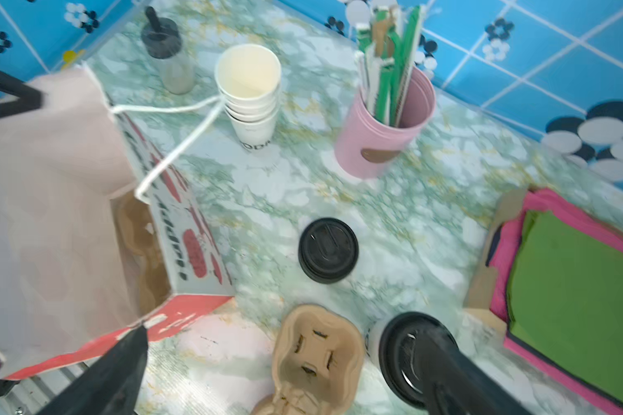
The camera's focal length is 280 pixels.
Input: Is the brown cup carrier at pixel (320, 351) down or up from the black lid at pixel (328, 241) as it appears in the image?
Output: down
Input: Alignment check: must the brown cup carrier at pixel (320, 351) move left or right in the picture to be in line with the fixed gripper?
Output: left
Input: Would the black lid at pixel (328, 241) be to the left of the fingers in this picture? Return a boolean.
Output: false
